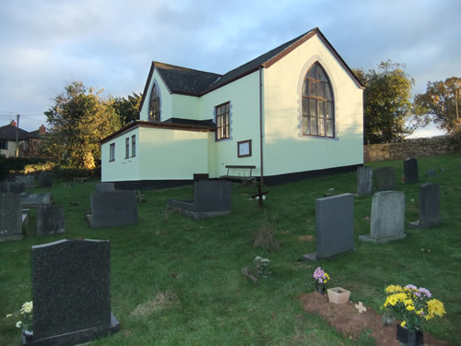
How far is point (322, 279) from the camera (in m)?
4.125
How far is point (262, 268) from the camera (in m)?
4.996
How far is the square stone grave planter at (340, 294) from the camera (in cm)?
387.9
